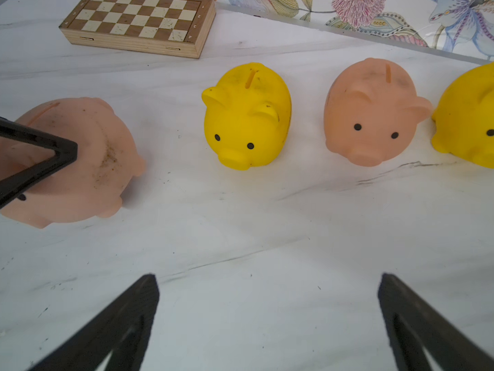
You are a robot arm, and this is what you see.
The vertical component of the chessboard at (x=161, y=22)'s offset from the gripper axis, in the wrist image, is 10.9 cm up.
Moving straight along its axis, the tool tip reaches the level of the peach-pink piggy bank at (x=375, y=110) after 16.2 cm.
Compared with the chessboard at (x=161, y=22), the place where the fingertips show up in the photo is lower.
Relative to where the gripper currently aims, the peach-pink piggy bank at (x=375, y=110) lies 10.6 cm right and 2.7 cm up.
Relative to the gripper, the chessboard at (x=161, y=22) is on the left.
